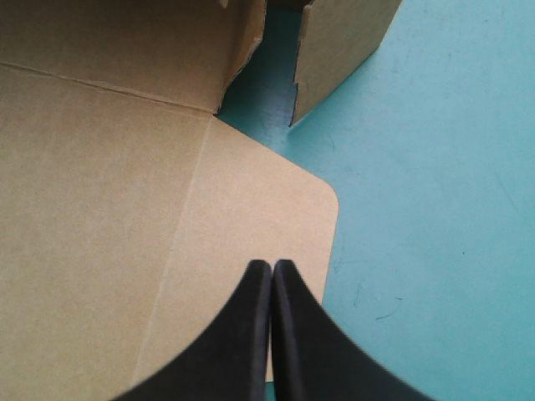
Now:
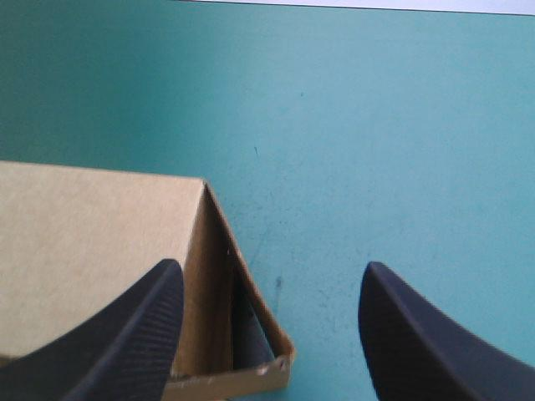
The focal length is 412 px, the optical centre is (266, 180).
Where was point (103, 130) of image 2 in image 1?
out of view
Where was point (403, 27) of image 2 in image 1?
out of view
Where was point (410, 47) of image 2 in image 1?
out of view
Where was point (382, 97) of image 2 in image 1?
out of view
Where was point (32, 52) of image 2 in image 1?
out of view
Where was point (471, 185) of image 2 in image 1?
out of view
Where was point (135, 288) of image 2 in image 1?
on the gripper
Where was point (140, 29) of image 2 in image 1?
out of view
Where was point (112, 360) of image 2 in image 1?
on the gripper
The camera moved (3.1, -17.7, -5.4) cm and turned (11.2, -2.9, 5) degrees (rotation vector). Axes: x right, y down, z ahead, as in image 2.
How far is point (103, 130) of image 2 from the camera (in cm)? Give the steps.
In image 1: out of view, so can't triangulate
Estimated depth ≈ 47.0 cm
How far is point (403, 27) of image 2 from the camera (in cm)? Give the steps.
In image 1: out of view, so can't triangulate
Estimated depth ≈ 51.9 cm
